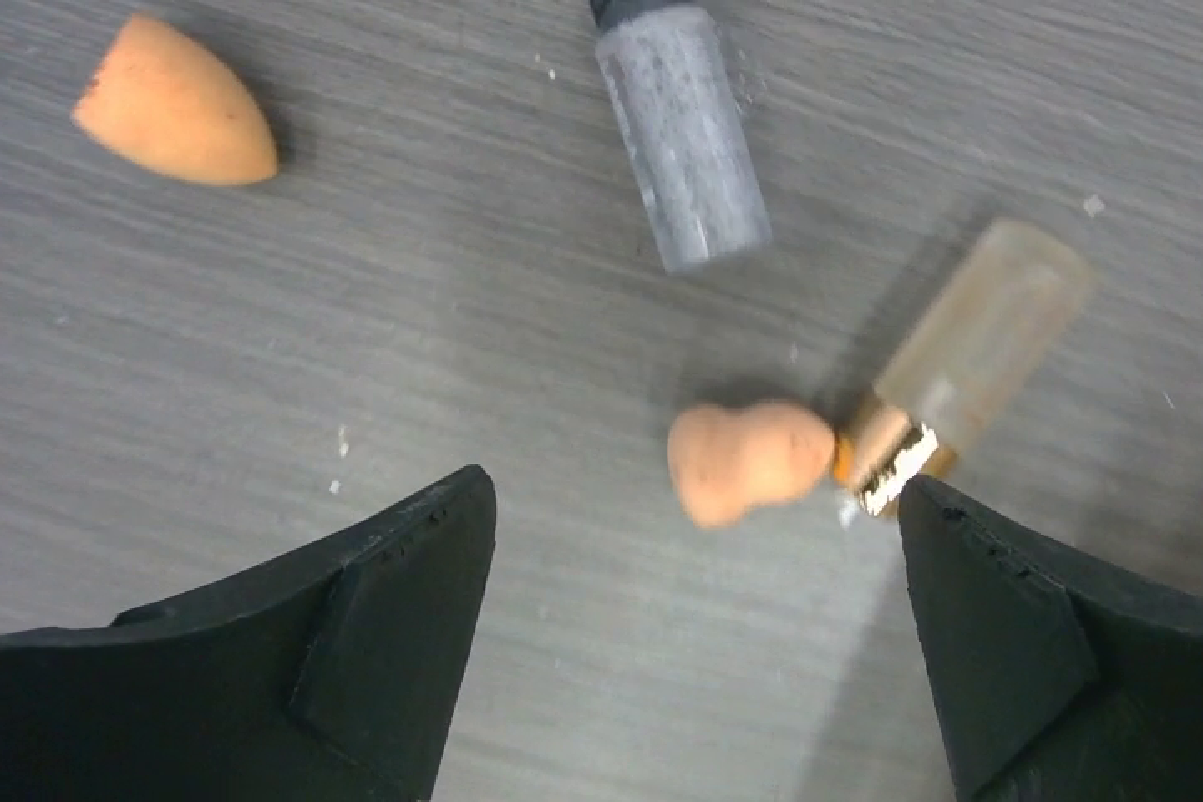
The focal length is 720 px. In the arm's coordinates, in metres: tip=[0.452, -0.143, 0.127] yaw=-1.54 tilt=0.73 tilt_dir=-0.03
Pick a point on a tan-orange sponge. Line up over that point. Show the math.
Tan-orange sponge: pixel (167, 109)
Where the gripper would land: (684, 428)
Gap right in the picture ≈ -0.143 m
Gap up in the picture ≈ 0.092 m
Picture right, in the arm's axes = (cos(yaw), sin(yaw)) = (cos(-1.54), sin(-1.54)) = (0.031, -1.000)
Picture up, in the arm's axes = (-sin(yaw), cos(yaw)) = (1.000, 0.031)
Move = gap right × picture right + gap up × picture up = -0.143 × (0.031, -1.000) + 0.092 × (1.000, 0.031) = (0.088, 0.146) m
Target = tip + move = (0.452, -0.143) + (0.088, 0.146) = (0.540, 0.003) m
Distance to move = √(0.088² + 0.146²) = 0.170 m
Lined up to begin with (within 0.02 m)? 0.170 ≥ 0.02, so no
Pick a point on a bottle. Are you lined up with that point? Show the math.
Bottle: pixel (989, 326)
Where the gripper would land: (684, 428)
Gap right in the picture ≈ 0.092 m
Gap up in the picture ≈ 0.031 m
Picture right, in the arm's axes = (cos(yaw), sin(yaw)) = (cos(-1.54), sin(-1.54)) = (0.031, -1.000)
Picture up, in the arm's axes = (-sin(yaw), cos(yaw)) = (1.000, 0.031)
Move = gap right × picture right + gap up × picture up = 0.092 × (0.031, -1.000) + 0.031 × (1.000, 0.031) = (0.034, -0.091) m
Target = tip + move = (0.452, -0.143) + (0.034, -0.091) = (0.486, -0.234) m
Distance to move = √(0.034² + (-0.091)²) = 0.097 m
Lined up (within 0.02 m)? 0.097 ≥ 0.02, so no
